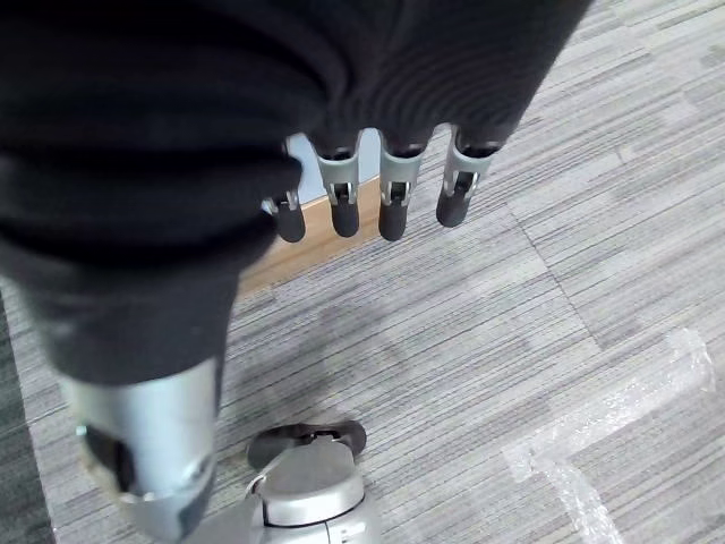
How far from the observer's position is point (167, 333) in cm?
6.2

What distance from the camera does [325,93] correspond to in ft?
0.219

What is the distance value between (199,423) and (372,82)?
8.1 centimetres

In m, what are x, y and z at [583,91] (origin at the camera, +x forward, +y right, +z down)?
(0.648, 0.432, -0.360)

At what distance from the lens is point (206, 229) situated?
5.9 centimetres

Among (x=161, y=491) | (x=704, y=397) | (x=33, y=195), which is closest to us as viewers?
(x=33, y=195)

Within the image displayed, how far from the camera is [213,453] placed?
0.091 metres

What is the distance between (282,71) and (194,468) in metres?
0.083

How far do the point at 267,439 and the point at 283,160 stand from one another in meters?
0.530

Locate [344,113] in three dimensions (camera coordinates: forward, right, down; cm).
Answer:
(8.6, 0.0, -4.2)

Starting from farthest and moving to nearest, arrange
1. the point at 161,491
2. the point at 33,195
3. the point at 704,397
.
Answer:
the point at 704,397 > the point at 161,491 > the point at 33,195

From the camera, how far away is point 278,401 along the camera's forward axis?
58.0cm

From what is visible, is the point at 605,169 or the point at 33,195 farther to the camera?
the point at 605,169

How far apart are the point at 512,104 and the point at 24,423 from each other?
2.589ft

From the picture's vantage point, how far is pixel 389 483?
0.544 metres

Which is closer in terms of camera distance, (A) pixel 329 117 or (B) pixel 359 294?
(A) pixel 329 117

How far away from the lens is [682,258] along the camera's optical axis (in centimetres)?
57.2

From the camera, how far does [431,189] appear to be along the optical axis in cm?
63.5

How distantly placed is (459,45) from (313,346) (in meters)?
0.546

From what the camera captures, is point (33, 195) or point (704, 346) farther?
point (704, 346)

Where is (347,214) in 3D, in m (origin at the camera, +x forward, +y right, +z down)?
(0.182, 0.002, -0.039)

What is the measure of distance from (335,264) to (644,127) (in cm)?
58.7

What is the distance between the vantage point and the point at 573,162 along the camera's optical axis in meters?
0.621
